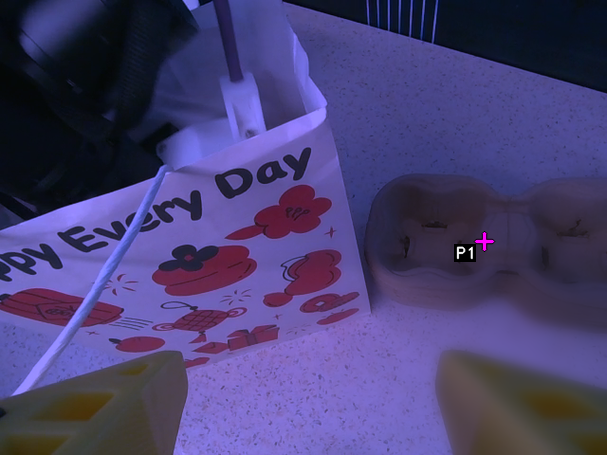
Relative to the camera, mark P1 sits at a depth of 28 centimeters.
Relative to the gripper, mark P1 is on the right.
